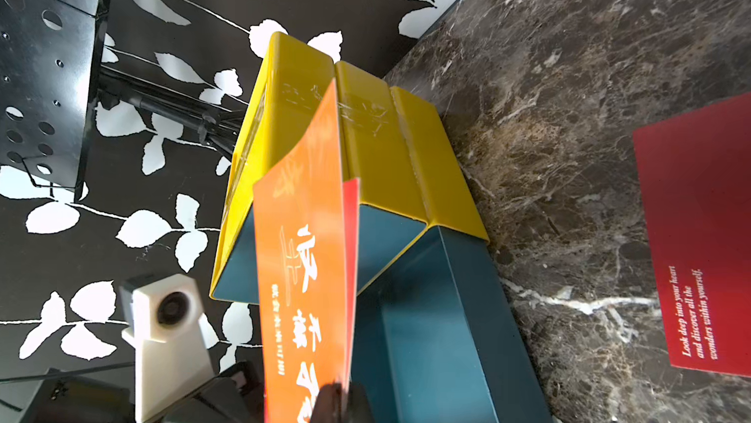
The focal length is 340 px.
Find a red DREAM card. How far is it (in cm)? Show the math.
Pixel: (727, 162)
Opposite edges: (727, 100), (727, 373)
Size in pixels = 373 − 100 = 273 px
Real size ≈ 14.0 cm
Depth = focal length × real size ÷ size in pixels = 340 × 14.0 ÷ 273 = 17.4 cm
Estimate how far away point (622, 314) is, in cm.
21.7
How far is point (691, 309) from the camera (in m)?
0.188
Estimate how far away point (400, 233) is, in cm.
29.2
